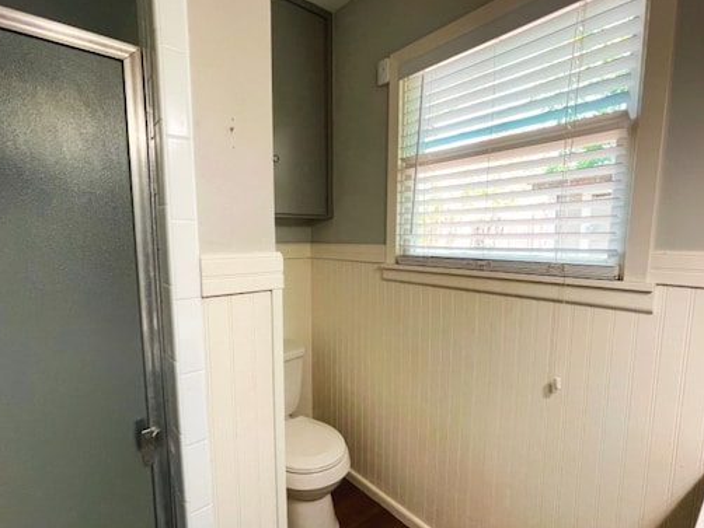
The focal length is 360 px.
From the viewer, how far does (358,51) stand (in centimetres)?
175

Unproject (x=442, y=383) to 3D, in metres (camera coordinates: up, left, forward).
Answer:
(-0.49, -0.36, 1.46)

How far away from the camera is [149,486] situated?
859 mm

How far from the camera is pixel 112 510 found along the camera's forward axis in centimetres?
81

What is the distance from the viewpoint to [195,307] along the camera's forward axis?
826 mm

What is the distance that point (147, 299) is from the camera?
2.75ft

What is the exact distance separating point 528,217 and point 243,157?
91cm

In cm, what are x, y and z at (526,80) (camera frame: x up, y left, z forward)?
(58, -55, 122)

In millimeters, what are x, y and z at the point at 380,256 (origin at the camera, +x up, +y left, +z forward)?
(27, -127, 1686)

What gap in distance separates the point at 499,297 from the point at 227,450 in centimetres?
99

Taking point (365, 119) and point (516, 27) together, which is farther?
point (365, 119)

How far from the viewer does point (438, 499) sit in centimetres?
150

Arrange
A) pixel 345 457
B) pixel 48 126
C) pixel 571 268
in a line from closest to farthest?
pixel 48 126 < pixel 571 268 < pixel 345 457

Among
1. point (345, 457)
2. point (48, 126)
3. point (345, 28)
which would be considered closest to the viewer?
point (48, 126)

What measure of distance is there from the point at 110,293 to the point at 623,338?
132 cm

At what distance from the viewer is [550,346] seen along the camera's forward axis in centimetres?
116

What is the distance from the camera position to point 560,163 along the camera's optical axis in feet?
3.78

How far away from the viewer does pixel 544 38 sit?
1180 millimetres

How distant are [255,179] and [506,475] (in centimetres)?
130

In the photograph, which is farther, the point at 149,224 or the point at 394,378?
the point at 394,378

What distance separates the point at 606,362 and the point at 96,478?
1.36 m

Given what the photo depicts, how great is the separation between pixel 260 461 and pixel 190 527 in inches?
8.5

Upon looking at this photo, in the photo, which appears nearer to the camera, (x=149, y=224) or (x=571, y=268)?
(x=149, y=224)
